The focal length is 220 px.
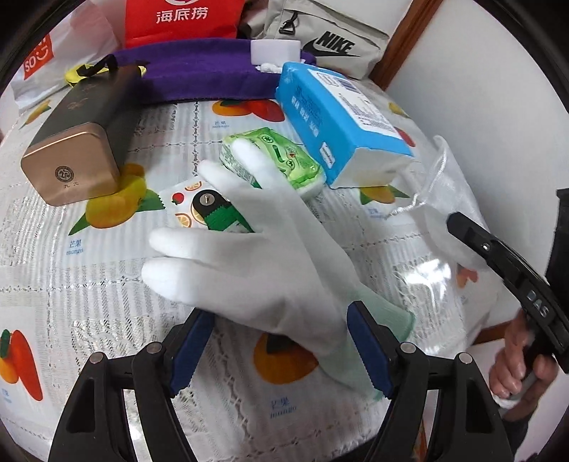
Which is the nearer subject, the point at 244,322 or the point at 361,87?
the point at 244,322

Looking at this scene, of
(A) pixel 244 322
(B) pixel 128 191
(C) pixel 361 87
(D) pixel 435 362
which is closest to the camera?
(D) pixel 435 362

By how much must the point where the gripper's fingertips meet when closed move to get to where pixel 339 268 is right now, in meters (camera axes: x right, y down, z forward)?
(0.037, -0.021, 0.003)

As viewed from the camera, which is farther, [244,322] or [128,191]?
[128,191]

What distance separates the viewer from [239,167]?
0.141 m

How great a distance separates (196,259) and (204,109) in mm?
180

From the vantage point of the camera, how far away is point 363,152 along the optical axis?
0.480 feet

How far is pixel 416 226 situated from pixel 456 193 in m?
0.088

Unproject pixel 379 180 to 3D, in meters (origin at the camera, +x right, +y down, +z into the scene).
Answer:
(0.101, -0.068, 0.200)

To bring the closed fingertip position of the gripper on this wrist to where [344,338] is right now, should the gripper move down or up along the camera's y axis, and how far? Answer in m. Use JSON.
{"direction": "down", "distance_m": 0.021}

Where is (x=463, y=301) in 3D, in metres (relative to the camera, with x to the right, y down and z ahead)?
(0.223, 0.067, 0.191)

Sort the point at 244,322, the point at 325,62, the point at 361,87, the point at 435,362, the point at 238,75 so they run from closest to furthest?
the point at 435,362 → the point at 244,322 → the point at 238,75 → the point at 325,62 → the point at 361,87

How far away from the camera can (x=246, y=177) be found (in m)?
0.139

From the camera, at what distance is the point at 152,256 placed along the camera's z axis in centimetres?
12.1

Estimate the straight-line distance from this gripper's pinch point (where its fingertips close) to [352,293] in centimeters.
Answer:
4.7

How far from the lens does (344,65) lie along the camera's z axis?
0.364 metres

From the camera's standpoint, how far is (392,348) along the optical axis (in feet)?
0.235

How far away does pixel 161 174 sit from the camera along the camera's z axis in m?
0.147

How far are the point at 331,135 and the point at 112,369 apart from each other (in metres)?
0.204

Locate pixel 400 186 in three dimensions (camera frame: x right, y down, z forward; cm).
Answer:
(14.5, -7.3, 22.9)

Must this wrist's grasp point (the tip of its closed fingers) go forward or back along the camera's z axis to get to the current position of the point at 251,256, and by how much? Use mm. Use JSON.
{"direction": "back", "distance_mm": 18}

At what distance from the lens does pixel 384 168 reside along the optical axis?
0.179 metres

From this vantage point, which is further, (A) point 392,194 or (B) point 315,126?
(A) point 392,194

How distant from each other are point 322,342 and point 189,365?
0.248 feet

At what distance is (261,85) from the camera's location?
0.206m
